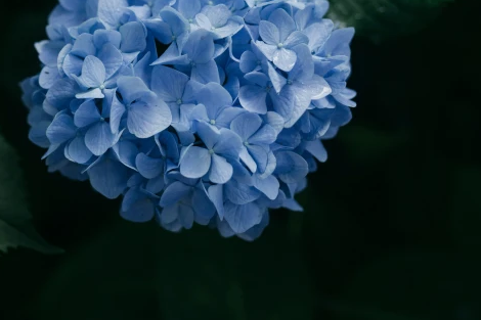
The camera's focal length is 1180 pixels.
- What's the depth of the blue hydrangea floret seen at (188, 81) in this frame?
- About 0.515 metres.
